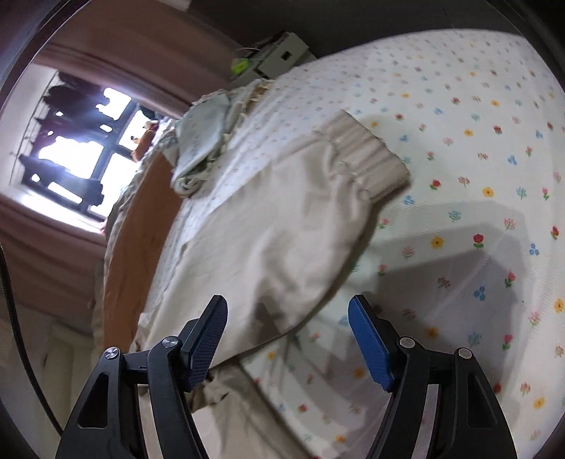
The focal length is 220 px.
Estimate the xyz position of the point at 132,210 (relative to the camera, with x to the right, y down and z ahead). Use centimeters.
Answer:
(-52.2, -10.9, 60.0)

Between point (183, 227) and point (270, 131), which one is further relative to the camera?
point (183, 227)

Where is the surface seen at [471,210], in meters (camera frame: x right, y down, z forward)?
(0.100, -0.017, 0.085)

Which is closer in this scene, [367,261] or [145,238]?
[367,261]

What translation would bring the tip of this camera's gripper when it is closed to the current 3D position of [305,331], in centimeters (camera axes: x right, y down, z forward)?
(1.2, 2.3, 0.8)

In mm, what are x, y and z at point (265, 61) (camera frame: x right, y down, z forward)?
(-105, -936, 838)

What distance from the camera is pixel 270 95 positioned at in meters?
0.368

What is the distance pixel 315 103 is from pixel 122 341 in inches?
37.03

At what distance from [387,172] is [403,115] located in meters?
0.070

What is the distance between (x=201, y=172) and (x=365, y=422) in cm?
48.6

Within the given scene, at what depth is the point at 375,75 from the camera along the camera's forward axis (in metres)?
0.180

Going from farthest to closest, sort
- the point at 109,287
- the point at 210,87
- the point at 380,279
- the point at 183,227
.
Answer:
the point at 210,87 > the point at 109,287 > the point at 183,227 > the point at 380,279

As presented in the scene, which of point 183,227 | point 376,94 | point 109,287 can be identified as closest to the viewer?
point 376,94

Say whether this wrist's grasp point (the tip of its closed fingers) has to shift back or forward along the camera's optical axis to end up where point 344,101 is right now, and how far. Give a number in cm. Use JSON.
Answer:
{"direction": "forward", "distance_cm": 7.2}

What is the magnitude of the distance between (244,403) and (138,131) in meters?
2.461

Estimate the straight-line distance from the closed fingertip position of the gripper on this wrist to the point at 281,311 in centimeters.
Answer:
1.2

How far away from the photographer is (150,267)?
614 millimetres

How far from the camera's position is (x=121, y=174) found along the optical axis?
170.0 cm

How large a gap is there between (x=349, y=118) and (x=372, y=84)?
3.56 inches

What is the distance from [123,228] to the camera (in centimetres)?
59.7

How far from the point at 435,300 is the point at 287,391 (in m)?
0.112

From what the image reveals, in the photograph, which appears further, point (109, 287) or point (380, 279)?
point (109, 287)

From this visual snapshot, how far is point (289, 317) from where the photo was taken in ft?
0.443

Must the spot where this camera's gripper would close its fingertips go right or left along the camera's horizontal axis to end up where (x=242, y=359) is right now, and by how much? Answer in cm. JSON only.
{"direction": "left", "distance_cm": 4.0}

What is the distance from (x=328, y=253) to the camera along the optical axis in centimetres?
12.8

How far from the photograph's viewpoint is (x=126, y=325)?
0.599 m

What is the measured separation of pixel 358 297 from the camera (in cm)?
10.4
